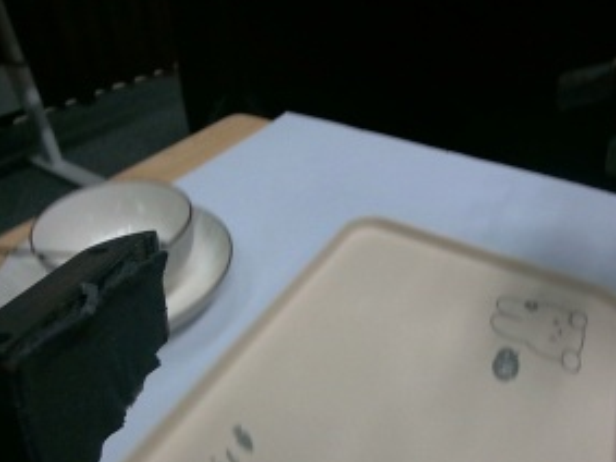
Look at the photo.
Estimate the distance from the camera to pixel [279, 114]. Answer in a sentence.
Pixel [279, 114] appears at a camera distance of 165.3 cm.

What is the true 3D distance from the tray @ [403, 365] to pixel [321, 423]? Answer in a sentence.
Measured point to point, the tray @ [403, 365] and pixel [321, 423] are 7.5 cm apart.

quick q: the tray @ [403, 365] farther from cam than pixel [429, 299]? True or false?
False

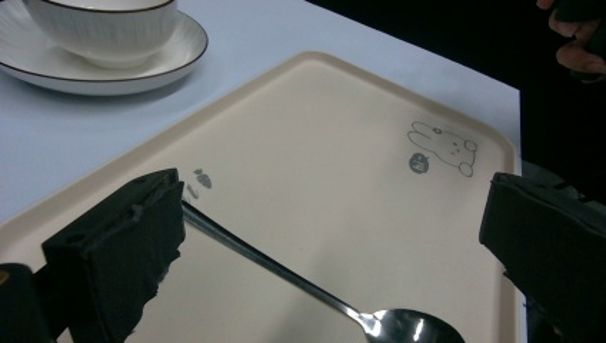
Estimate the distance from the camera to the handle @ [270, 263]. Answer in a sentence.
The handle @ [270, 263] appears at a camera distance of 18.5 cm.

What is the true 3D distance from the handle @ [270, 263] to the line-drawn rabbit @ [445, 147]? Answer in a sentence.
Measured point to point, the handle @ [270, 263] and the line-drawn rabbit @ [445, 147] are 22.6 cm apart.

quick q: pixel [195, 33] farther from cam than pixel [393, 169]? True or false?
True

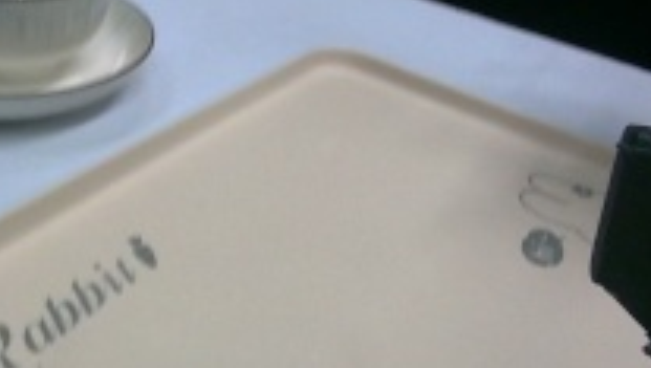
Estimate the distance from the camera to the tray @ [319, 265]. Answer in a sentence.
The tray @ [319, 265] appears at a camera distance of 30.5 cm.

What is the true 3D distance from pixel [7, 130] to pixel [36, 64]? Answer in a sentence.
Measured point to point, pixel [7, 130] and pixel [36, 64] are 3.9 cm apart.

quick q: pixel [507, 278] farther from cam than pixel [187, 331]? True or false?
True

